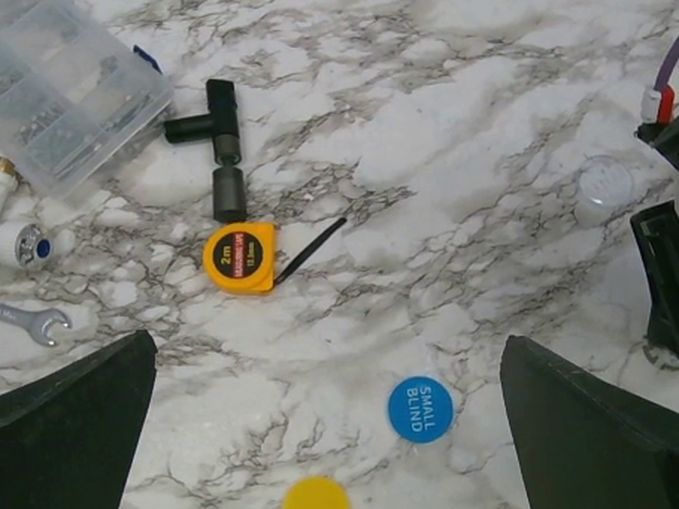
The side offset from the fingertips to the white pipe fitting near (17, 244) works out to 0.248m to the left.
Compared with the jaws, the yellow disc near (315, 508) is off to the left.
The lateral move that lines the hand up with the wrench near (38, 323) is 0.243m to the left.
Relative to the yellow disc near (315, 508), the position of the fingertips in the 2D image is higher.
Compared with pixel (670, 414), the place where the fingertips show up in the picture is higher.
